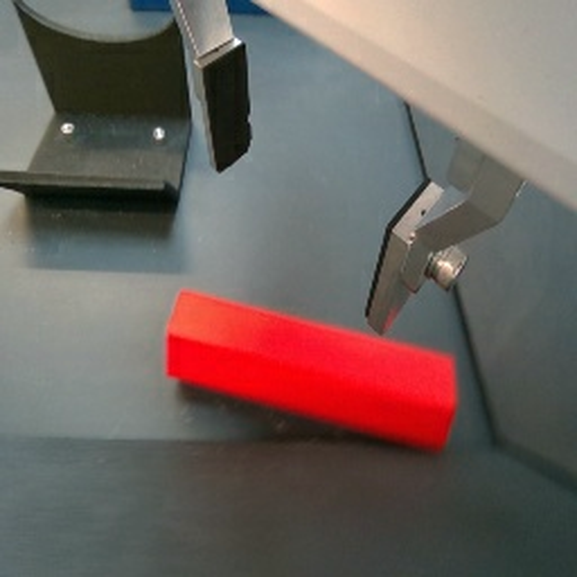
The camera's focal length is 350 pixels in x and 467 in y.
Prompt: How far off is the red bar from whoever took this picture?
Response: The camera is 177 millimetres from the red bar.

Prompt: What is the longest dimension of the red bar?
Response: Maybe 147 millimetres.

